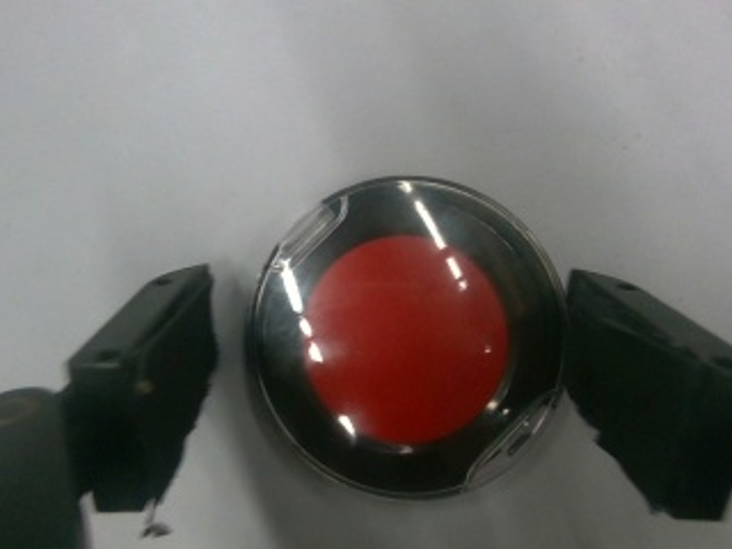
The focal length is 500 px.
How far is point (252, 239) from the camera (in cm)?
10.5
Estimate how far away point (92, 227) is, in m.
0.106
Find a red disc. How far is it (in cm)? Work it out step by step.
Position in the image: (406, 325)
Edge pixels: (403, 236), (403, 442)
Apparent size = 442 − 236 = 206 px
Actual size ≈ 4.0 cm
Depth = focal length × actual size ÷ apparent size = 500 × 4.0 ÷ 206 = 9.7 cm
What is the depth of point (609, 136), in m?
0.108
